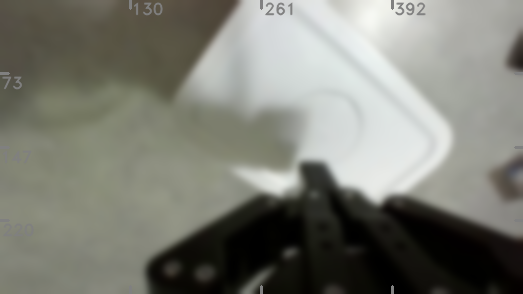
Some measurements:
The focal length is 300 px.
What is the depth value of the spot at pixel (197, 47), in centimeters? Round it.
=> ~30 cm.
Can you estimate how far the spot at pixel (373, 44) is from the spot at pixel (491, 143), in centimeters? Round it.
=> ~22 cm.
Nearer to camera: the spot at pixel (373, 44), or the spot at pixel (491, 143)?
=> The spot at pixel (373, 44).
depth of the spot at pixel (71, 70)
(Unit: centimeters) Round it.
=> ~31 cm.
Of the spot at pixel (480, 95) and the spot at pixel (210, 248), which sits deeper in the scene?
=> The spot at pixel (480, 95).
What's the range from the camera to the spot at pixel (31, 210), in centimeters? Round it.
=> ~39 cm.
